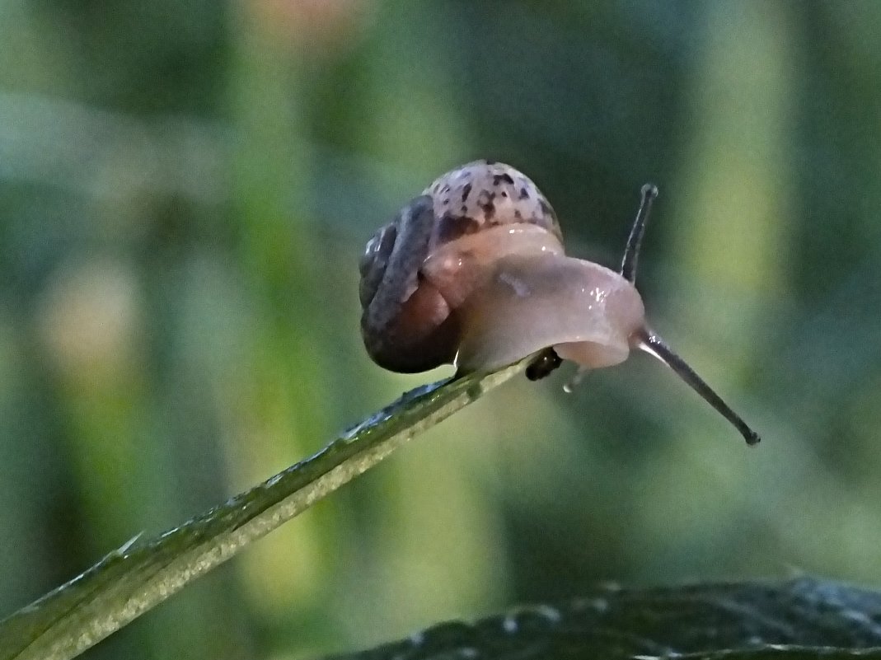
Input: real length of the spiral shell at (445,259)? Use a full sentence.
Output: The estimate for the length of the spiral shell at (445,259) is 1.1cm.
